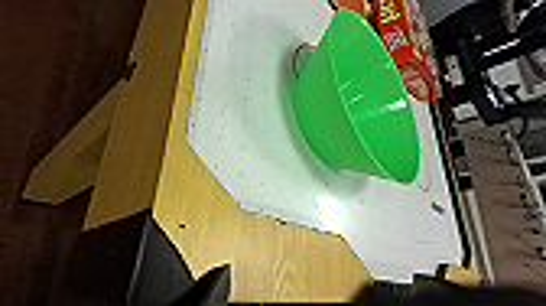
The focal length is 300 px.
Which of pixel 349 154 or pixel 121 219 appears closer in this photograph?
pixel 121 219

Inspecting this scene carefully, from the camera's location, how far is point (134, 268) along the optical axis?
0.518ft

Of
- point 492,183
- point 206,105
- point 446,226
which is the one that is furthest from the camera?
point 492,183

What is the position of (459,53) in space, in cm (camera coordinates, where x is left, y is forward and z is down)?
(-123.2, 193.9, -65.5)

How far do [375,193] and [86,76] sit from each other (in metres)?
0.96

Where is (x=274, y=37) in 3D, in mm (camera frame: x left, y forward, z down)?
(-2, 349, -137)

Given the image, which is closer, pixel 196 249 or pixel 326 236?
pixel 196 249

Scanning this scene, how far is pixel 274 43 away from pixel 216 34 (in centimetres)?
8.9

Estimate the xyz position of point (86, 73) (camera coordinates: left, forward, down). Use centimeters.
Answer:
(60.5, 95.5, -25.9)

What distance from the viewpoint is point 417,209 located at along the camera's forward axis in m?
0.53

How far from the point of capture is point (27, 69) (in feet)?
2.77

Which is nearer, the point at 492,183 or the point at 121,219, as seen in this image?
the point at 121,219

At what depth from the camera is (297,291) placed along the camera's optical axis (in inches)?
9.38

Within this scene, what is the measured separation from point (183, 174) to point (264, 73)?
0.543ft

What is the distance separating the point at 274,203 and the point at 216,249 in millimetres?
87

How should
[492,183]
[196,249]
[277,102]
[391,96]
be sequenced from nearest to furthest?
[196,249]
[277,102]
[391,96]
[492,183]

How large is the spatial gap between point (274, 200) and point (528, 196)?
6.918 ft

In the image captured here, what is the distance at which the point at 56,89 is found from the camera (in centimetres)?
88.1

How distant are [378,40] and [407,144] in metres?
0.14

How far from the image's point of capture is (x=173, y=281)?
17.0cm

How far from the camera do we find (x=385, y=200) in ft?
1.46

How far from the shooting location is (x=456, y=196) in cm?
72.0

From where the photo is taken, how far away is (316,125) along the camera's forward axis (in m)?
0.30
